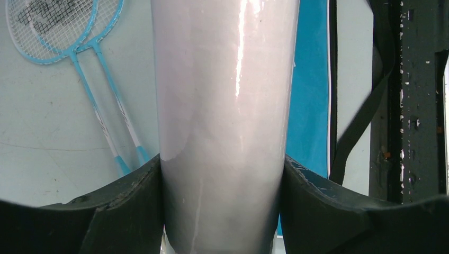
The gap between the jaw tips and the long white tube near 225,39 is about 3 inches.
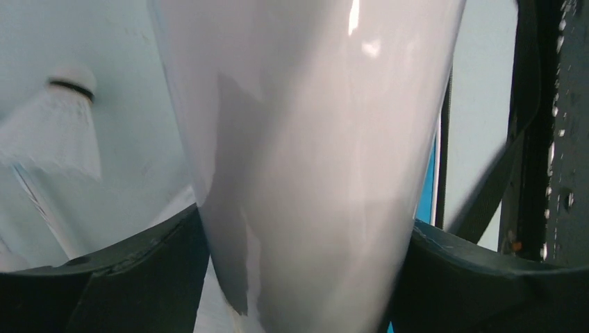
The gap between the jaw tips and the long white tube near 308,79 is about 4 inches.
